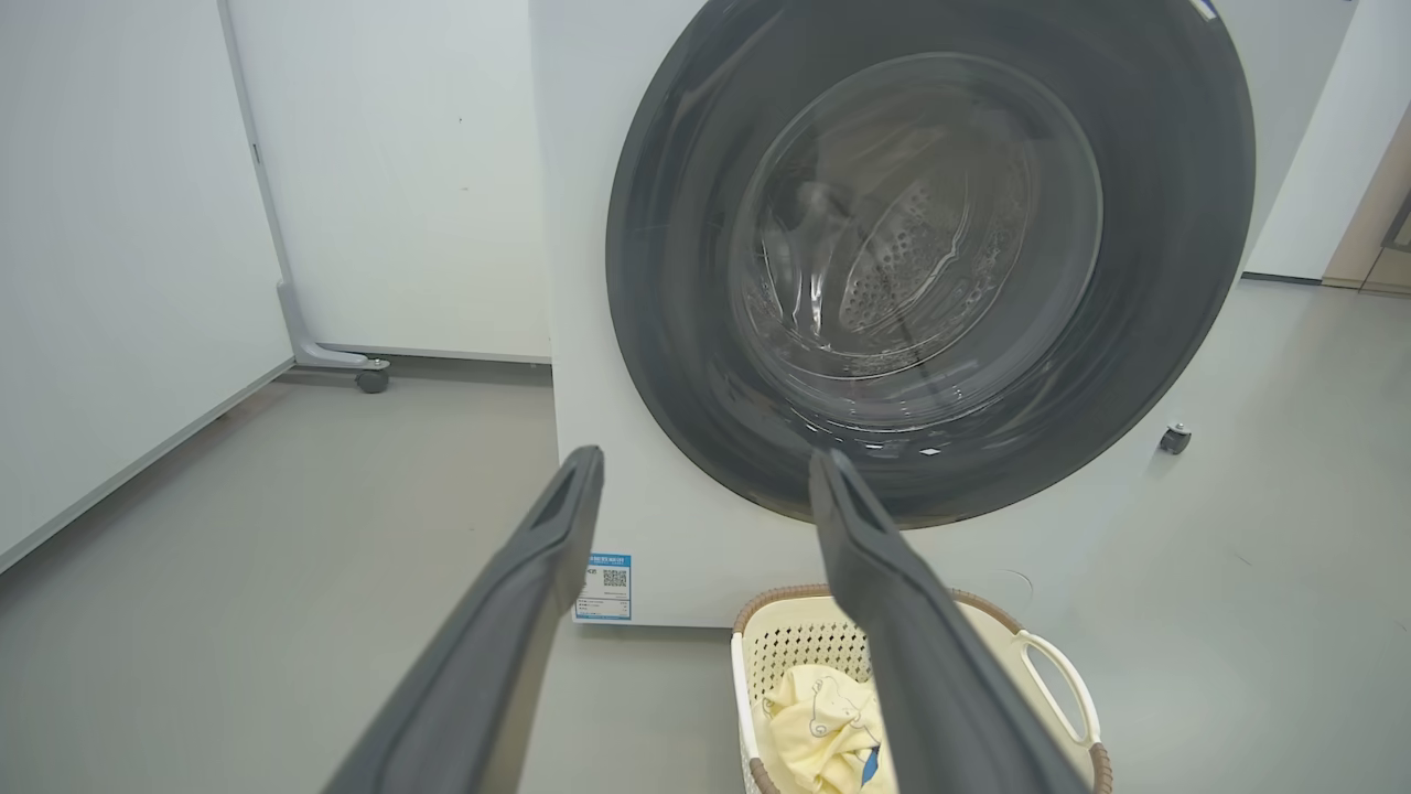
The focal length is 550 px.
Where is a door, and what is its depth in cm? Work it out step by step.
Location: (682, 200)
Endpoints: (606, 264), (1237, 264)
Size in the image = 1237 - 606 = 631 px
True size ≈ 46.2 cm
Depth = focal length * true size / size in the image = 550 * 46.2 / 631 = 40.3 cm
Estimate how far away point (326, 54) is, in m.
0.889
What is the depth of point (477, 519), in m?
0.803
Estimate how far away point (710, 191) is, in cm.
39.5
